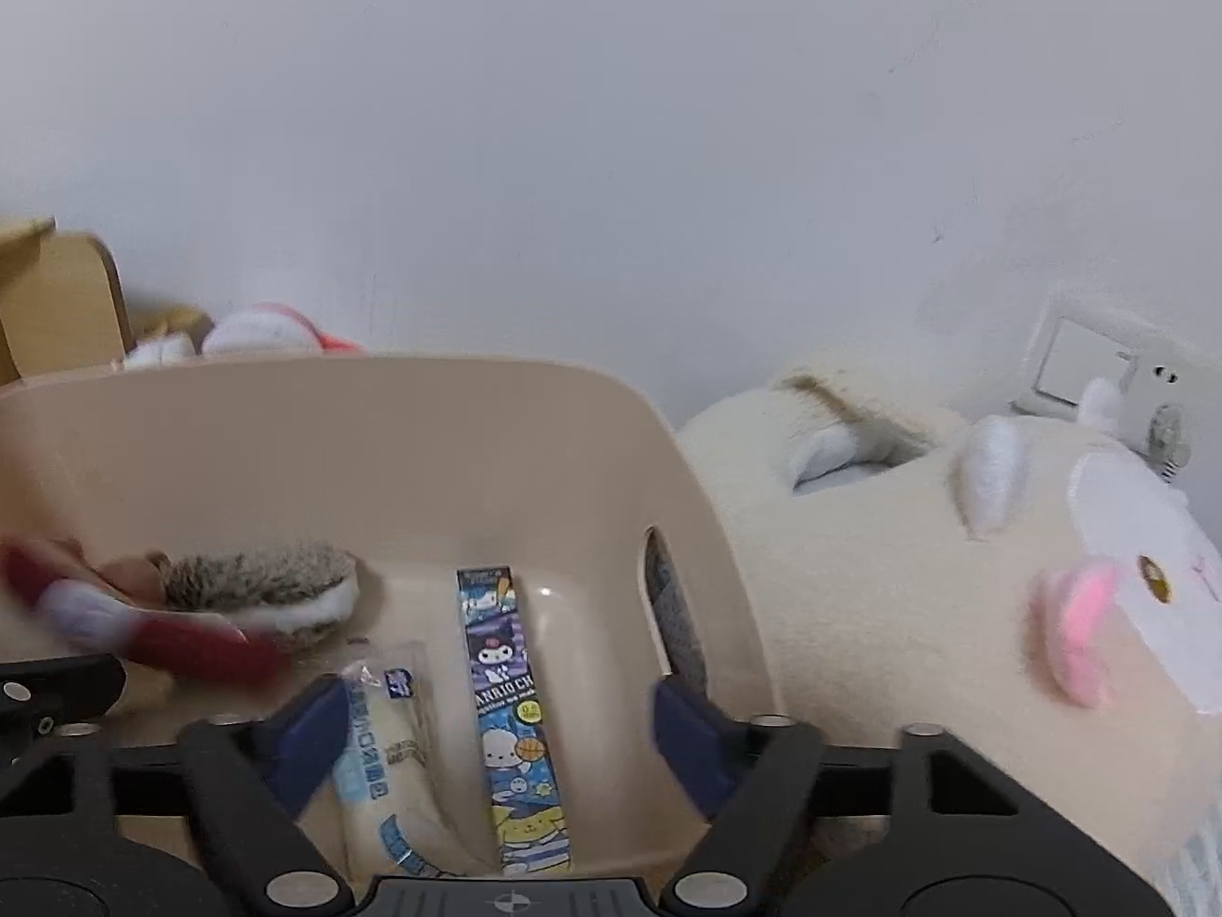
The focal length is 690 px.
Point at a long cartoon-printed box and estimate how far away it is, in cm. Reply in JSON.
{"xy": [514, 713], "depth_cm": 24.8}
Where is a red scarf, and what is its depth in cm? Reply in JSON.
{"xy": [134, 630], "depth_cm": 18.5}
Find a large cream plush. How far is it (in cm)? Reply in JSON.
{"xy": [977, 582], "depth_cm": 17.1}
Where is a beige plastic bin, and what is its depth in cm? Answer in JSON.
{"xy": [292, 434], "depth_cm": 27.6}
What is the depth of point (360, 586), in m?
0.312
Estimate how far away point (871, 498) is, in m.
0.214
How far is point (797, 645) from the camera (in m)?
0.198
